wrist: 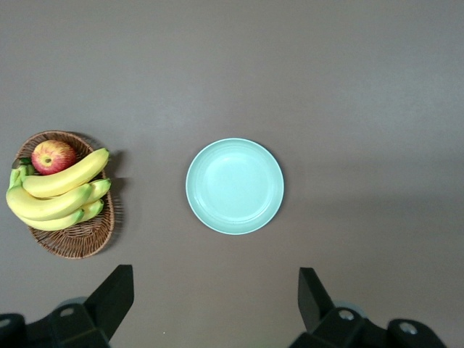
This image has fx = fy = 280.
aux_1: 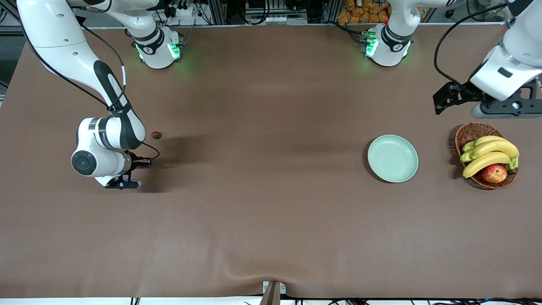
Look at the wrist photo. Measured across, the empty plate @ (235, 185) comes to 0.201 m.
